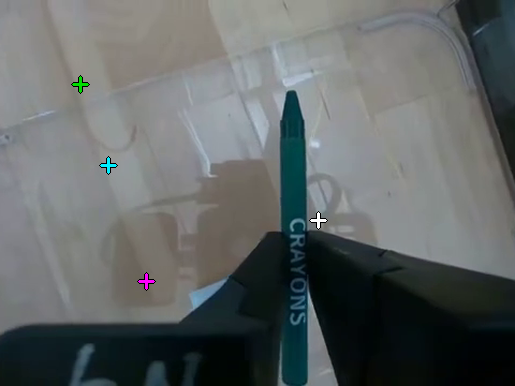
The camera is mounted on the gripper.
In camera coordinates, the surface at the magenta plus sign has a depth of 134 millimeters.
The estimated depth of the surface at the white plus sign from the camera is 138 millimeters.
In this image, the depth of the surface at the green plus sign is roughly 133 millimeters.
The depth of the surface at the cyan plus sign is 134 millimeters.
